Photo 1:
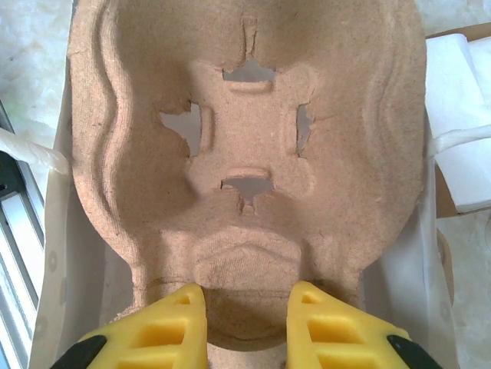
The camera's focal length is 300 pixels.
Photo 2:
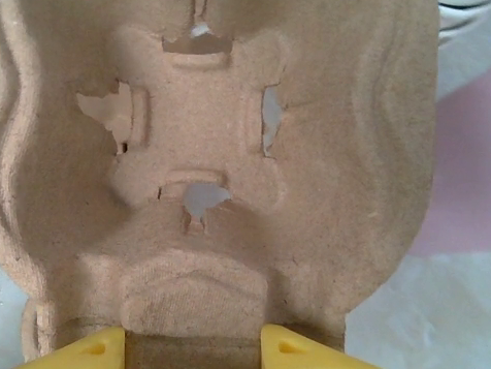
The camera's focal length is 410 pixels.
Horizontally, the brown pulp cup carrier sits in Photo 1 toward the right.
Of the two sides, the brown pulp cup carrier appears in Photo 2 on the left.
